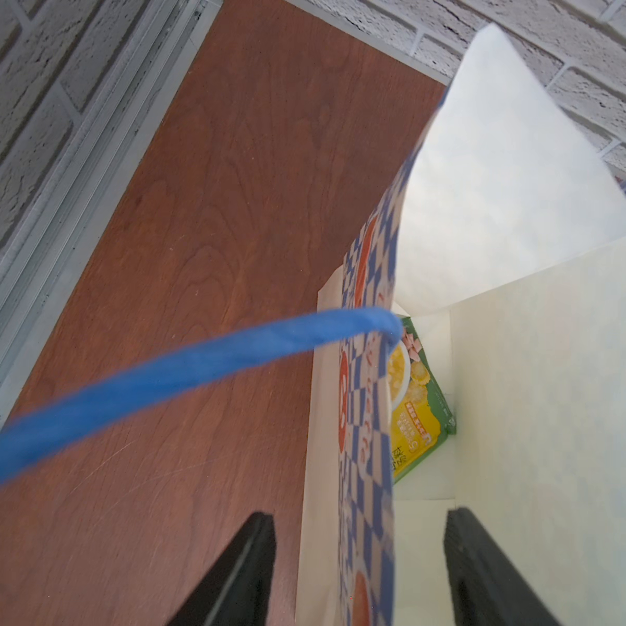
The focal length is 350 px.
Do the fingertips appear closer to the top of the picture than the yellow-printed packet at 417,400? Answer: No.
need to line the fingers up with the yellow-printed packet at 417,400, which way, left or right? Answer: Right, judging by the image.
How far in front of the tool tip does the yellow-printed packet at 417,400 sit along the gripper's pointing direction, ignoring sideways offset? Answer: 0.206 m.
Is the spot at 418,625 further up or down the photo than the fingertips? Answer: In the photo, the spot at 418,625 appears further down.
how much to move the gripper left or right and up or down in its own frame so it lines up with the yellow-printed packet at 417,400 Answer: Move the gripper 0.052 m to the right and 0.127 m down.
